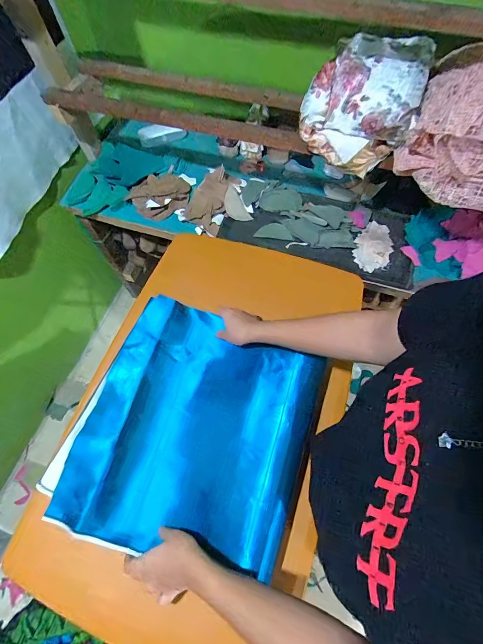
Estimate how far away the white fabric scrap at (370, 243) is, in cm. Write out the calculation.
Endpoints: (372, 221), (372, 273)
Physical size ≈ 13.8 cm
Size in the image = 273 − 221 = 52 px
Focal length ≈ 320 px
Depth = focal length × physical size / size in the image = 320 × 13.8 / 52 = 84.9 cm
